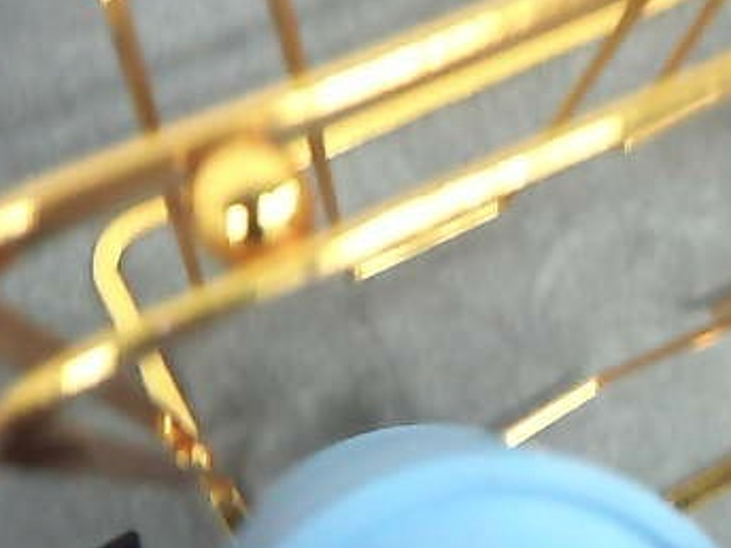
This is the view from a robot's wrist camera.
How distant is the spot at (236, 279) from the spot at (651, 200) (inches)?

8.2 in

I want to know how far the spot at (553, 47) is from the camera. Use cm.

26.5 cm

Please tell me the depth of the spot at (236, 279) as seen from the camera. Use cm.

7.3 cm

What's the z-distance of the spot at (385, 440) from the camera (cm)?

12.3 cm

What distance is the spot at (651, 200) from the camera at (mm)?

260 mm

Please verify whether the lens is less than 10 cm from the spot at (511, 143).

No

